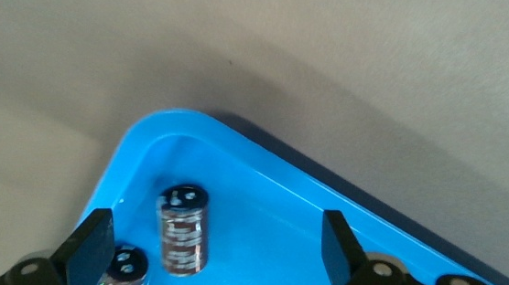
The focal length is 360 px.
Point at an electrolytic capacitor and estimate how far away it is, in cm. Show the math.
Position in the image: (183, 209)
Edge pixels: (183, 184), (183, 275)
Apparent size = 275 − 184 = 91 px
Real size ≈ 5.0 cm
Distance from the camera = focal length × real size / apparent size = 360 × 5.0 / 91 = 19.8 cm
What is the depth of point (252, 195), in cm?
21.5
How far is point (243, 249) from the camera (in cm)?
22.9
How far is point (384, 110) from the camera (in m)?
0.190
